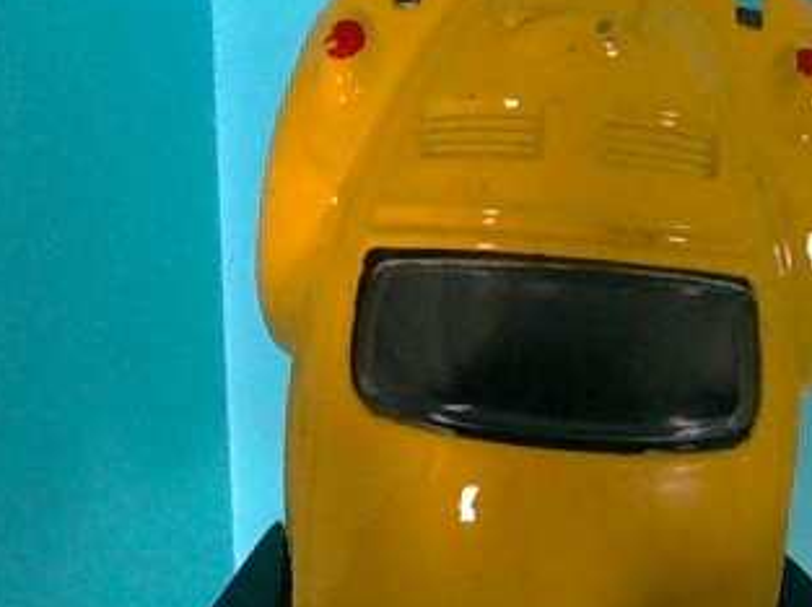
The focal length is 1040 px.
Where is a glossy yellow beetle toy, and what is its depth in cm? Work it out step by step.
Position in the image: (543, 460)
Edges: (289, 413), (800, 413)
Apparent span = 800 − 289 = 511 px
Physical span ≈ 3.5 cm
Distance from the camera = focal length × physical span ÷ apparent span = 1040 × 3.5 ÷ 511 = 7.1 cm
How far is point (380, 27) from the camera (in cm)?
7.7
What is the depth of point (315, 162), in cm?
7.6
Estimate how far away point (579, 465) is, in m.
0.067
